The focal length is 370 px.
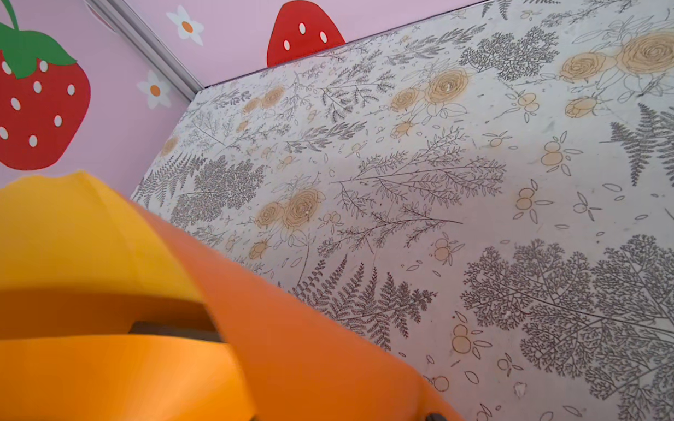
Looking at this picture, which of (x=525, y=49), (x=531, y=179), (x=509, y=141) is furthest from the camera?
(x=525, y=49)

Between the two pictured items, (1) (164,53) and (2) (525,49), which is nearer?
(2) (525,49)

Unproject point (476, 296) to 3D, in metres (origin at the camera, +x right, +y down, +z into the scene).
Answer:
(0.087, 0.050, 0.223)

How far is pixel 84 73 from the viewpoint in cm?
60.6

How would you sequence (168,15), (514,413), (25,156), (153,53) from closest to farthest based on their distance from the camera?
(514,413) → (25,156) → (168,15) → (153,53)

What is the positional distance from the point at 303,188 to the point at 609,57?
0.268 metres

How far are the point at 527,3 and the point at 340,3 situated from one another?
23.3 cm

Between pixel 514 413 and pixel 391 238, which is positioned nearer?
pixel 514 413

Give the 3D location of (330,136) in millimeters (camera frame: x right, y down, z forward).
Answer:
(-6, -73, 397)

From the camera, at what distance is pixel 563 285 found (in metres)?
0.201

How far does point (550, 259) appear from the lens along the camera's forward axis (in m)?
0.212

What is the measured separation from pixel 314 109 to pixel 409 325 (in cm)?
28.6

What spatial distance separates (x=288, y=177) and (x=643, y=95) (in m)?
0.300

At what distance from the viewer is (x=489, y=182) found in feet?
0.860

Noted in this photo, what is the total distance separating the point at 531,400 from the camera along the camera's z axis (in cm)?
18.0

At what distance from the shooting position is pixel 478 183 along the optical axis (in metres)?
0.267

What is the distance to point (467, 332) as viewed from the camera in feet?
0.701

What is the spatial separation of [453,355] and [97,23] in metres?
0.713

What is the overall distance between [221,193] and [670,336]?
42.0cm

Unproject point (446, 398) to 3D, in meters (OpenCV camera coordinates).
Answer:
(0.062, 0.099, 0.200)

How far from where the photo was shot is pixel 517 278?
0.708 ft

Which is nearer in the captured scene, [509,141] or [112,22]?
[509,141]

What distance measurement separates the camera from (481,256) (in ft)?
0.772
